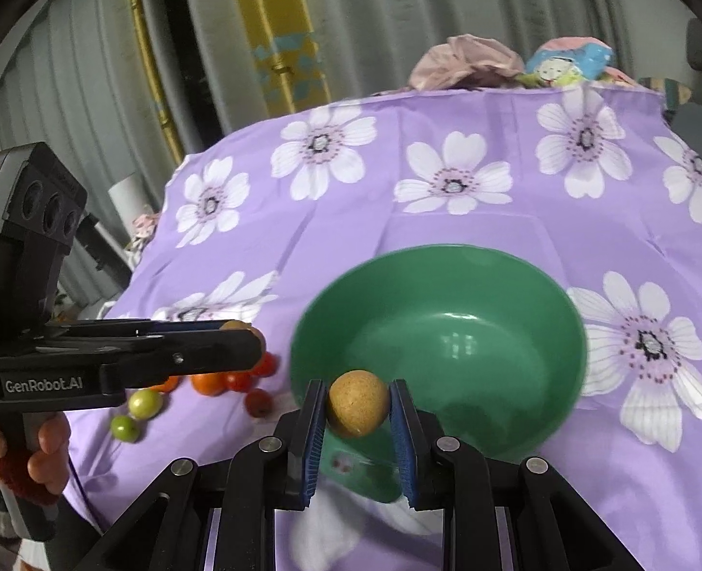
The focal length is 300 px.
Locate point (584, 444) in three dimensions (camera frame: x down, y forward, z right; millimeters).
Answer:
(117, 150, 179)

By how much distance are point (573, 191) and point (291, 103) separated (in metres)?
0.934

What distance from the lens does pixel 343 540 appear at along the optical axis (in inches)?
4.94

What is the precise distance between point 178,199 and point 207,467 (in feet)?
2.789

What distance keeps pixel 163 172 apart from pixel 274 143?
0.895 meters

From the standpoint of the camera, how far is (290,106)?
0.934m

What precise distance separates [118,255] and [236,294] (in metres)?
1.320

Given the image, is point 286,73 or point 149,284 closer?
point 149,284

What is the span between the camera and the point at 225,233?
2.144ft

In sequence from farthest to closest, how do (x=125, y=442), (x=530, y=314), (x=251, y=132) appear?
(x=251, y=132) > (x=125, y=442) > (x=530, y=314)

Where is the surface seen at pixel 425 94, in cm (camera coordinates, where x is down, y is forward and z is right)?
(-39.8, 51.2, 14.8)

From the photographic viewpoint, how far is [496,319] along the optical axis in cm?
25.1

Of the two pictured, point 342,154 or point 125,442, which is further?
point 342,154

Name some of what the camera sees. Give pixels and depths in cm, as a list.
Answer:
- green bowl (436, 347): 26.7 cm

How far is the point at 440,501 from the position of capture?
61 mm

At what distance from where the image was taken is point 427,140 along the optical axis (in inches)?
22.17

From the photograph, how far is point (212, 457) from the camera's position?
0.221 metres

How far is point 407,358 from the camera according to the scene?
264 mm
